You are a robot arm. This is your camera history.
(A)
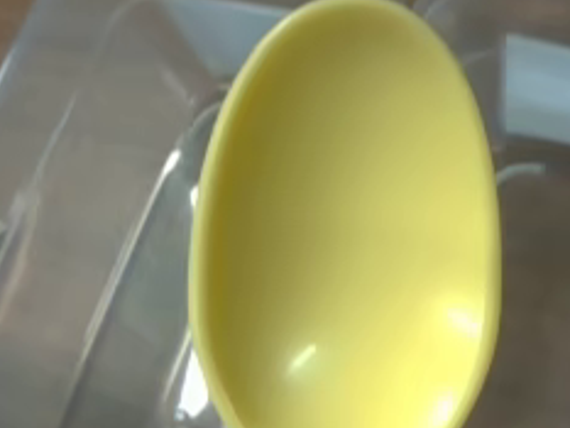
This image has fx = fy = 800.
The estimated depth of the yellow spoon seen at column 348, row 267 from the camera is 0.10 m.
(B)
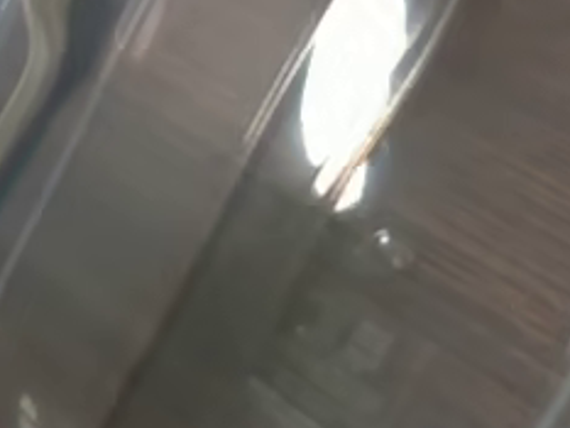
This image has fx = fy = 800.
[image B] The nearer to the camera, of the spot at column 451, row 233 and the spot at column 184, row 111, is the spot at column 451, row 233.
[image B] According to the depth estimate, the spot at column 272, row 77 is 0.25 m from the camera.
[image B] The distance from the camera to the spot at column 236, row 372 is 0.24 m.
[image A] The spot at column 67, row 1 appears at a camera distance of 0.29 m.
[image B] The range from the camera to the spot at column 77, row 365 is 0.26 m.
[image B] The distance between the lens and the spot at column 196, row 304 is 0.25 m.
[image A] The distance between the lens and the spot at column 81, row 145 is 0.32 m.
